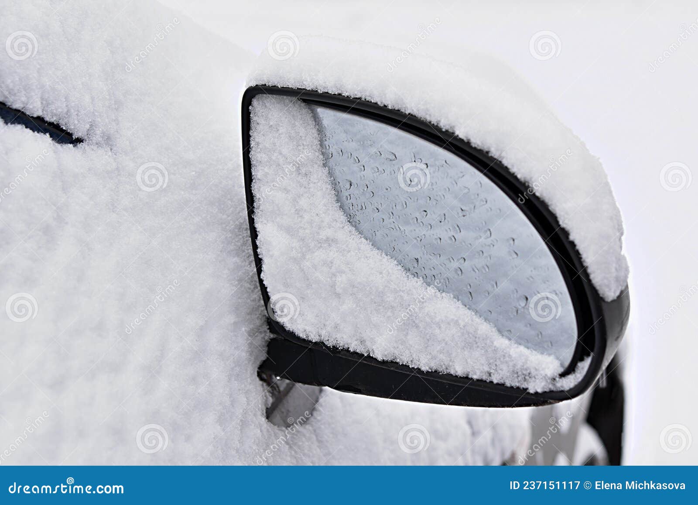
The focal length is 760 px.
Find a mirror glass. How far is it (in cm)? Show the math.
Pixel: (449, 229)
Edges: (310, 108), (574, 338)
Size in the image = √((574 - 310)² + (338 - 108)²) = 350 px
Physical size ≈ 19.6 cm
Depth = focal length · physical size / size in the image = 760 · 19.6 / 350 = 42.6 cm
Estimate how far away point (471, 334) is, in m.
0.43
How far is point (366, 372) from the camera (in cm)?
46.8
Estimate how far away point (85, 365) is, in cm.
40.1
